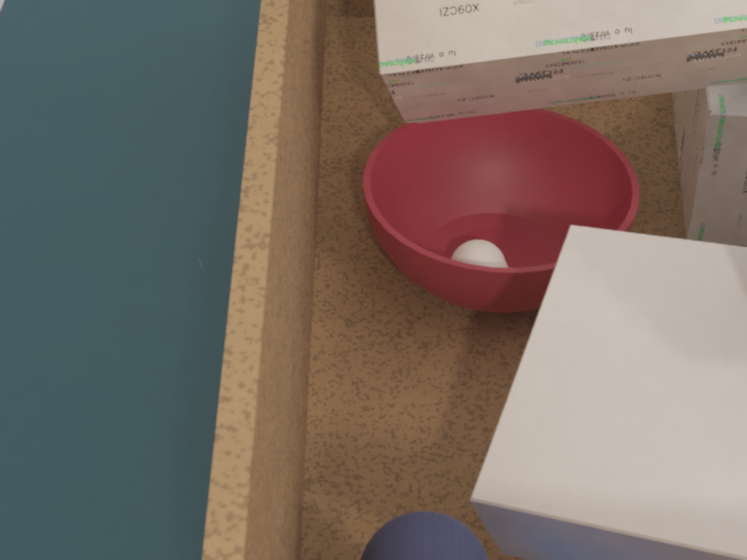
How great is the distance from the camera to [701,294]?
54.1 cm

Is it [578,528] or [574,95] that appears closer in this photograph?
[578,528]

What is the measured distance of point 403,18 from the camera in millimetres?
657

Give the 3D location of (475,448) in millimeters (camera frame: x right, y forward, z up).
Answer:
(40, 634, -67)

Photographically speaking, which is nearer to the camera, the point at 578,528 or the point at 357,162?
the point at 578,528

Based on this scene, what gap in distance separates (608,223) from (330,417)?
0.155 meters

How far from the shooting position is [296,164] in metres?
0.532

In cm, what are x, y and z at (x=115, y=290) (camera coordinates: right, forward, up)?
(-11.3, 70.7, -0.5)

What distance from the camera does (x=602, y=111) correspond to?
2.651ft

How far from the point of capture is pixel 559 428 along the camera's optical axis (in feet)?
1.738

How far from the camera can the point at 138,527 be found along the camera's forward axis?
0.606m

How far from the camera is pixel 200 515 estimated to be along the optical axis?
0.611m

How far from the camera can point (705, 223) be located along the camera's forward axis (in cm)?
72.2

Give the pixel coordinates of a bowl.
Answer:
(494, 200)

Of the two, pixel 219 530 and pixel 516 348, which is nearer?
pixel 219 530

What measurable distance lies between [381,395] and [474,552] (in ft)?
0.515

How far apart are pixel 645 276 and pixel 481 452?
118 millimetres

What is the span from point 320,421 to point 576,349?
13.9cm
